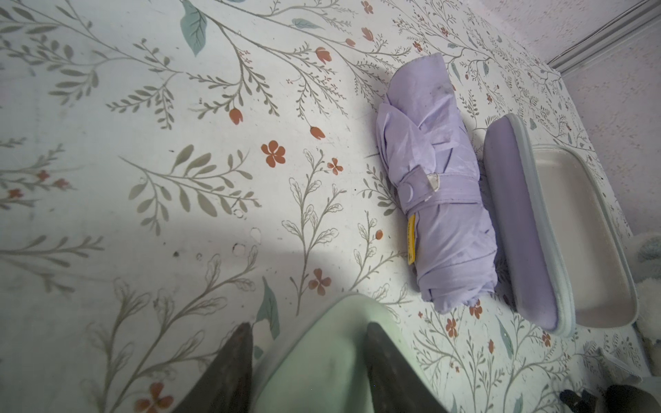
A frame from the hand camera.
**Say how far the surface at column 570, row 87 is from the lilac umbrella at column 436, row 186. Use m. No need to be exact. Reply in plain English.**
The distance of the surface at column 570, row 87 from the lilac umbrella at column 436, row 186 is about 0.71 meters.

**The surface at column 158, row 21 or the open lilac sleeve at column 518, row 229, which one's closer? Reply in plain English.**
The nearer to the camera, of the open lilac sleeve at column 518, row 229 and the surface at column 158, row 21, is the surface at column 158, row 21.

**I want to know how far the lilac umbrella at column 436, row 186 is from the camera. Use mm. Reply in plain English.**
The z-distance from the camera to the lilac umbrella at column 436, row 186 is 150 millimeters.

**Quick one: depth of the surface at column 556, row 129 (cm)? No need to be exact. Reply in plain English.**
In camera coordinates, the surface at column 556, row 129 has a depth of 38 centimeters.

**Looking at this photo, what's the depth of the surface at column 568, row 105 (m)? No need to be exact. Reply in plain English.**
From the lens, the surface at column 568, row 105 is about 0.45 meters away.

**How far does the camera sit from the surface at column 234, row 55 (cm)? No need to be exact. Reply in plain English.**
Looking through the camera, the surface at column 234, row 55 is about 15 centimeters away.

